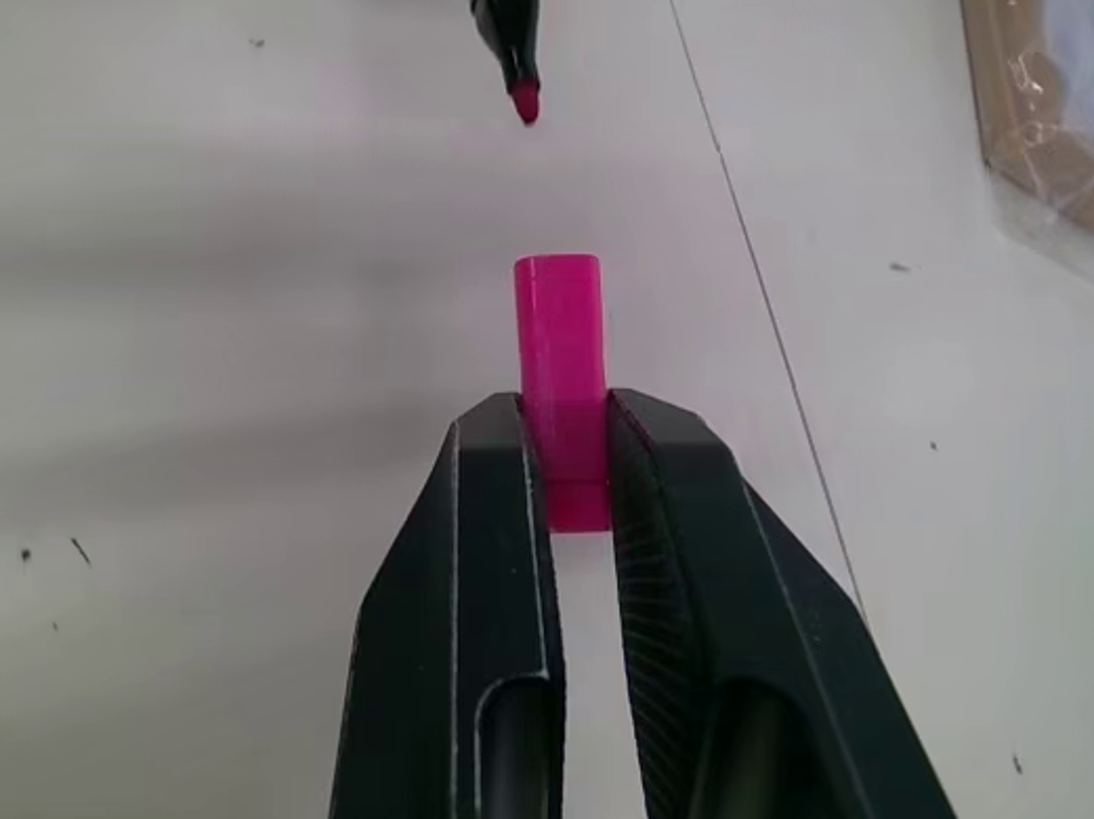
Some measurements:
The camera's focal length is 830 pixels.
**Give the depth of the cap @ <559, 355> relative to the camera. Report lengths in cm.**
9.8cm

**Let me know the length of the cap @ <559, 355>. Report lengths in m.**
0.033m

